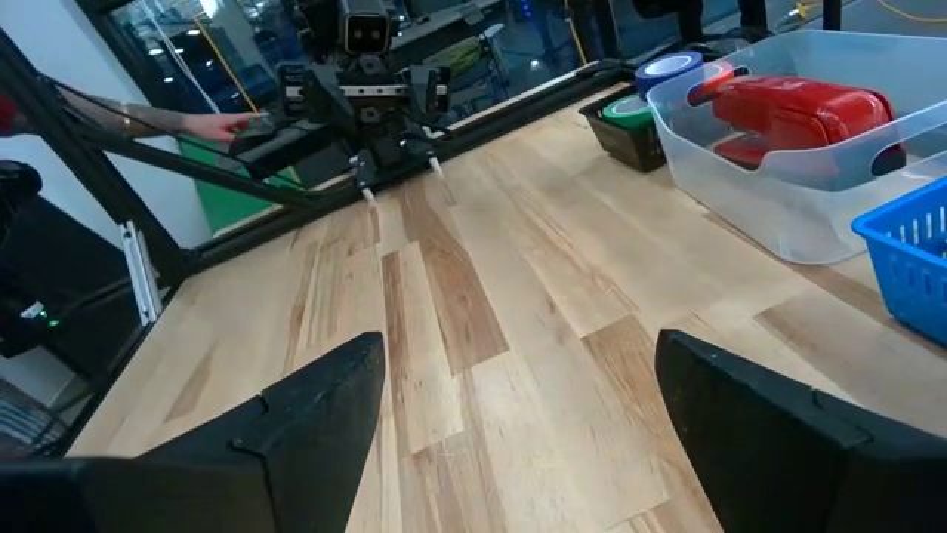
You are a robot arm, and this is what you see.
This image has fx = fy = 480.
Q: how much further forward from fingertips to the green roll seen at [626, 111]
(Unit: inches) Leave out the unit.
A: 15.5
Q: Operator check: the blue tape roll seen at [678, 61] left or right of TCP?
A: right
Q: how much to nudge the hand left or right for the green roll seen at [626, 111]
(Unit: inches) Leave out the unit. Use signs: + is right.
A: +5.1
Q: If I wanted my jaws lined up with the stapler, how far would I slide sideways? (Unit: inches) Leave out the unit. Use signs: + is right.
A: +7.0
